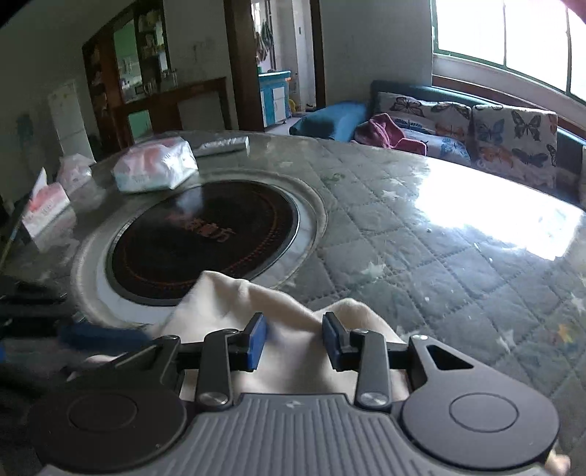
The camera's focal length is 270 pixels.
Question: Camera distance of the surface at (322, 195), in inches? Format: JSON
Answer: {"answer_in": 13.1}

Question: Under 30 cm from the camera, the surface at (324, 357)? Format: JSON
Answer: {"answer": true}

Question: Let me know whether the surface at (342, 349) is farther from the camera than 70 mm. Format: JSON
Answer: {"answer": true}

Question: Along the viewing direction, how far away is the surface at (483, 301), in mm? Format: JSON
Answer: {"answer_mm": 187}

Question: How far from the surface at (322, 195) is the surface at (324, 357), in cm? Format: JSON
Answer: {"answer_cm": 23.0}

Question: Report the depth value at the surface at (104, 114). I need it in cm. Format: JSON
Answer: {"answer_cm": 302.7}

